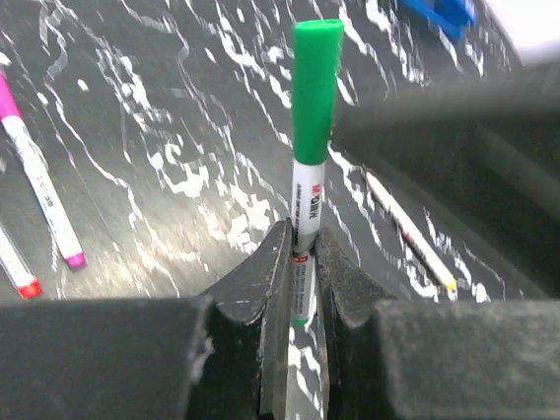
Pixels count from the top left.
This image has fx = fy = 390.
Q1. If you measured the green cap at (318, 39) with a tape, what would you get along its longest side? Answer in centimeters. Digits only.
A1. 4.2

Q2. Quick check: width of the green cap at (318, 39)? Answer in centimeters. Digits only.
A2. 1.2

Q3. Depth to the green cap at (318, 39), please. Answer in centimeters. Digits only.
A3. 9.5

